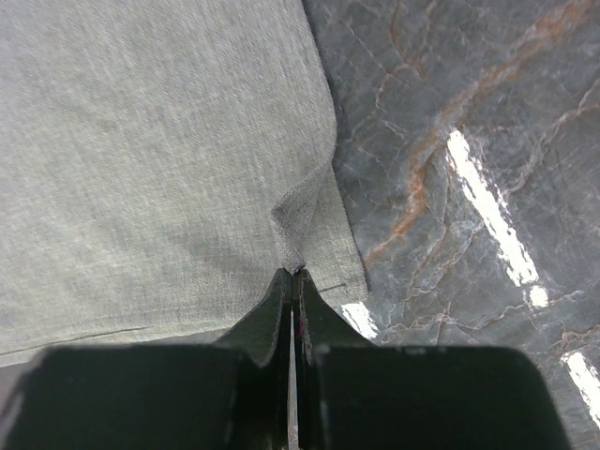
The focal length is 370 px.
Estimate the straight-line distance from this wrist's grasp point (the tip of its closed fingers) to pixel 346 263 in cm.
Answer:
4.3

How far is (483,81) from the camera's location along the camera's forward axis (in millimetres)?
142

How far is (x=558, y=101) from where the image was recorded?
13.7 centimetres

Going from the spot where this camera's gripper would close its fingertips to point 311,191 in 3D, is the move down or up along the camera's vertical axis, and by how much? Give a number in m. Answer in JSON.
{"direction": "up", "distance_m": 0.037}

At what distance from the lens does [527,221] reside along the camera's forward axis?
0.15 metres

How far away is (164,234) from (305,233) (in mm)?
86

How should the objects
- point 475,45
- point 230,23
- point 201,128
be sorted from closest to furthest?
point 475,45
point 230,23
point 201,128

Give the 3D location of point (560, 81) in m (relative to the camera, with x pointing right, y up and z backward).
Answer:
(0.098, 0.054, -0.135)

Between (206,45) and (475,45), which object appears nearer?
(475,45)

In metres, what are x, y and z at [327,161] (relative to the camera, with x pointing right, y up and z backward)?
(0.013, 0.029, -0.166)

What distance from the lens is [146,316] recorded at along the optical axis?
0.24m

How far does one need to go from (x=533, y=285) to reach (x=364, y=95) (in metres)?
0.11

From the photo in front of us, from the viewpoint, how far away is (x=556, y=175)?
14.5 cm

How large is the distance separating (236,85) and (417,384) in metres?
0.16

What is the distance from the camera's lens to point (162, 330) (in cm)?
23.9

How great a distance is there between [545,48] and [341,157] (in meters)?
0.09

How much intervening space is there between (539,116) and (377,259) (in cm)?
8.9

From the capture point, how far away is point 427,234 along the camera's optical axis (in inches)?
6.62

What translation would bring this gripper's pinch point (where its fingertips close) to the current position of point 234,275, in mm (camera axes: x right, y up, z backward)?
(-34, -7, -58)

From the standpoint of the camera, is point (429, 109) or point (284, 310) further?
point (429, 109)

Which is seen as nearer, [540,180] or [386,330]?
[540,180]

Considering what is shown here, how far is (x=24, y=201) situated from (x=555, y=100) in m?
0.29

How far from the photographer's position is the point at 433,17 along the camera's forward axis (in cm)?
14.0

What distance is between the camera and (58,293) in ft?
0.84

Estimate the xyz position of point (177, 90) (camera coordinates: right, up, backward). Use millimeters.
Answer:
(-59, 66, -178)

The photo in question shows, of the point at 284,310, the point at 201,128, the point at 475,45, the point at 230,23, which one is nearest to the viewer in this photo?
the point at 284,310

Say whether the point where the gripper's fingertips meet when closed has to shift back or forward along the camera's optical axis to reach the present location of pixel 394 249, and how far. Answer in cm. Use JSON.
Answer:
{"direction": "forward", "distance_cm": 2.6}
